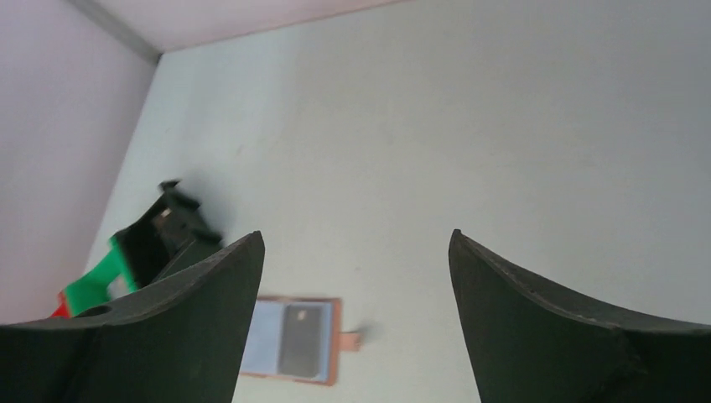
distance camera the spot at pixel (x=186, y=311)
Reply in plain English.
The distance between the lens and the spot at pixel (x=186, y=311) is 3.3 in.
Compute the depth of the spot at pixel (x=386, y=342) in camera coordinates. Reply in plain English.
From the viewpoint of this photo, the spot at pixel (x=386, y=342) is 17.3 in away.
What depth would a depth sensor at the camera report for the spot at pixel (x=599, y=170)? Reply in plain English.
The spot at pixel (x=599, y=170) appears at a camera distance of 16.2 in.
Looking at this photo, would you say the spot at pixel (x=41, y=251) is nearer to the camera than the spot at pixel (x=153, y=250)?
no
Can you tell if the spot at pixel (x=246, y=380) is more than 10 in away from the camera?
yes
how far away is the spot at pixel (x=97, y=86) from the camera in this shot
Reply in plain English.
From where the picture was taken, the spot at pixel (x=97, y=86) is about 30.4 in away.
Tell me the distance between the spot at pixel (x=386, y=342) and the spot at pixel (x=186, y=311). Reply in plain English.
In the real scene, the spot at pixel (x=386, y=342) and the spot at pixel (x=186, y=311) are separated by 15.5 in, point to point.
